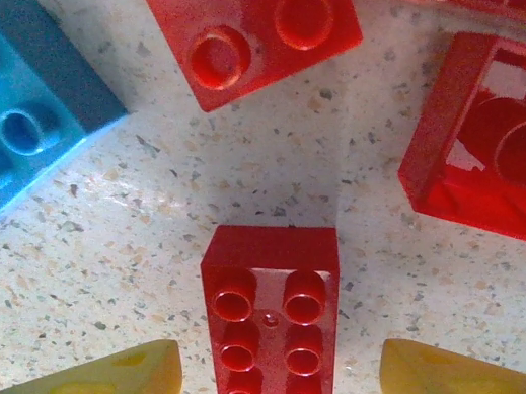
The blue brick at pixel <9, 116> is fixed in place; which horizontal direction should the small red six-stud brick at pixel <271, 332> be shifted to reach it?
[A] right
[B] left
B
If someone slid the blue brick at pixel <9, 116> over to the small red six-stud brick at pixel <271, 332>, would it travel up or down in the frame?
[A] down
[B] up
A
